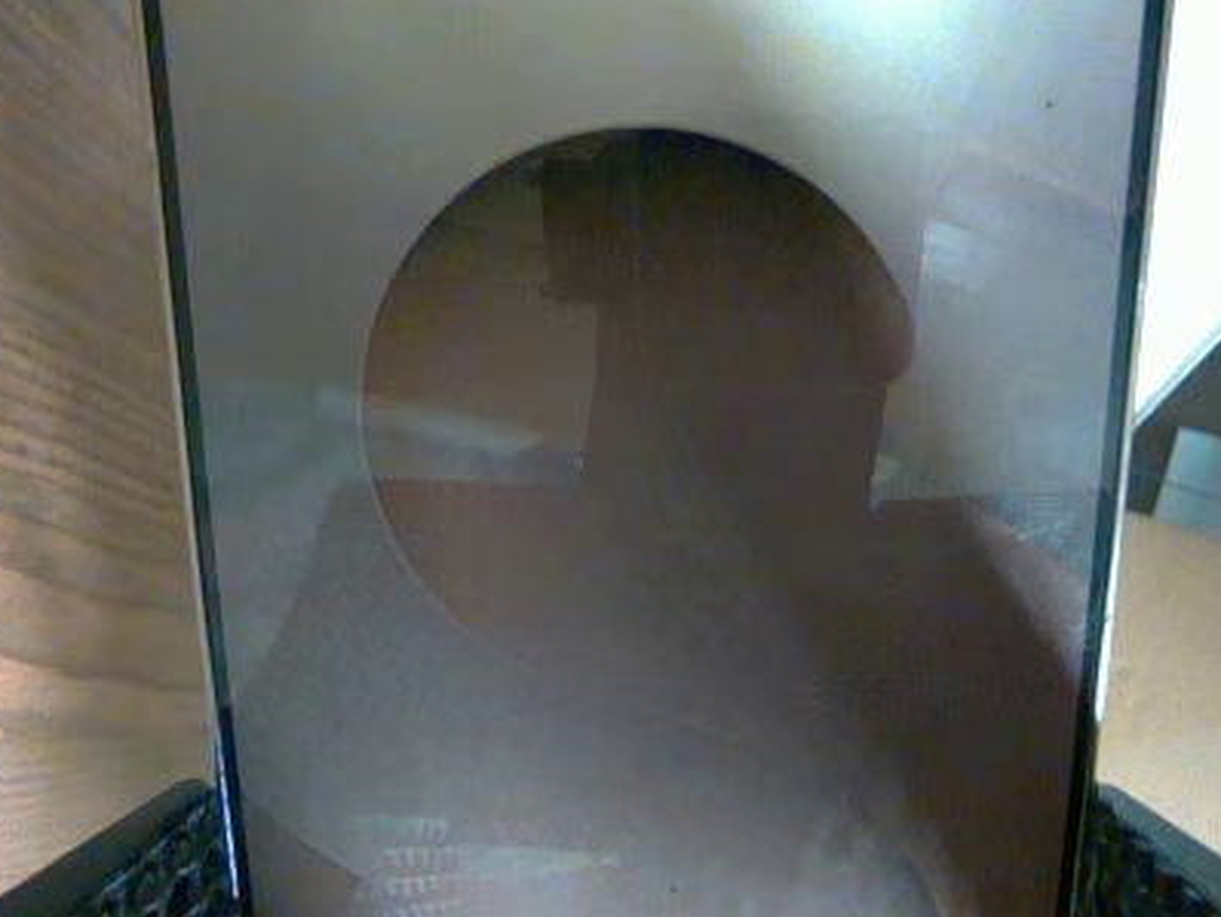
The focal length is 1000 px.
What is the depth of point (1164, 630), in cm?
81.3
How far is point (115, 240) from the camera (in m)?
0.289
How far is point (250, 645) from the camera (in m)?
0.083
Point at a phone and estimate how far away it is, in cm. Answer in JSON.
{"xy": [658, 213], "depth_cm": 7.6}
